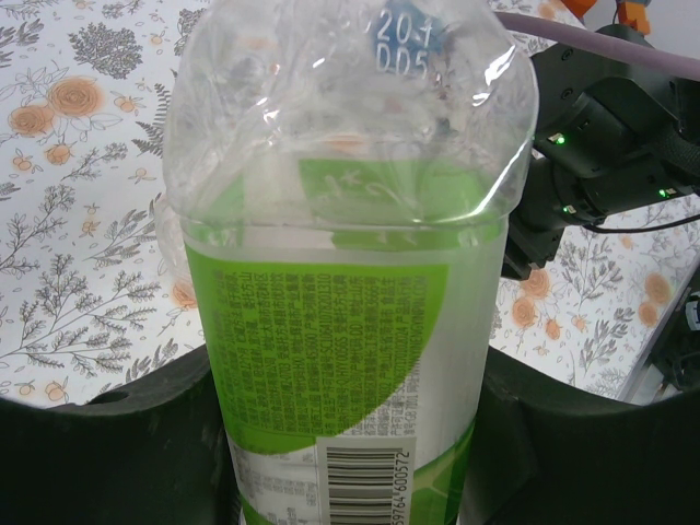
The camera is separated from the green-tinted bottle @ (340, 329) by 2.5 inches.
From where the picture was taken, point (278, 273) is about 2.4 inches away.
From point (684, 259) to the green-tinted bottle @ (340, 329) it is 25.5 inches.
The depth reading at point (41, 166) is 14.0 inches.
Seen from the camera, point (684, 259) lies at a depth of 21.4 inches.
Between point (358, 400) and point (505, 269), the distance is 13.3 inches.
